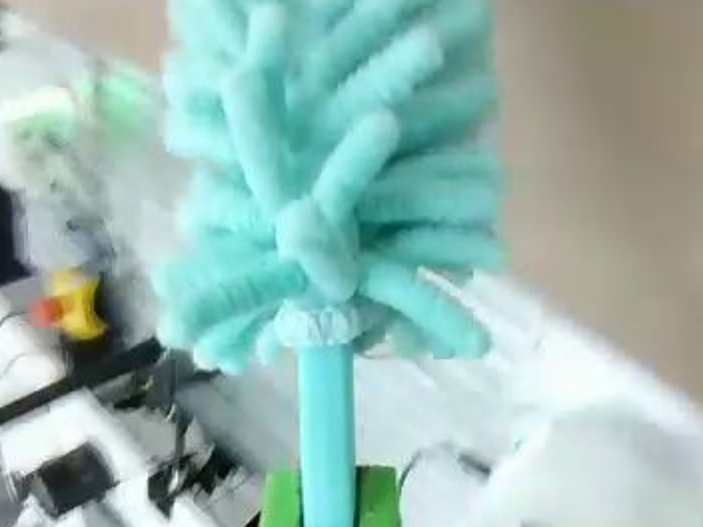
<question>How much more distant than the surface at (680, 394) is the surface at (132, 156)? Answer in a sentence.</question>
<answer>The depth offset of the surface at (132, 156) relative to the surface at (680, 394) is 48 cm.</answer>
<question>If you measured straight from the surface at (614, 232) to the surface at (78, 34) with a ruler, what would you get? Answer in a sentence.</question>
<answer>The distance of the surface at (614, 232) from the surface at (78, 34) is about 43 cm.</answer>
<question>If you stretched a string from the surface at (376, 436) straight to the surface at (510, 84), how long would it be? Answer in a sentence.</question>
<answer>Measured in 3D, the distance from the surface at (376, 436) to the surface at (510, 84) is 42 cm.</answer>
<question>Let me know the depth of the surface at (642, 254). Answer in a sentence.</question>
<answer>The distance between the lens and the surface at (642, 254) is 30 cm.</answer>
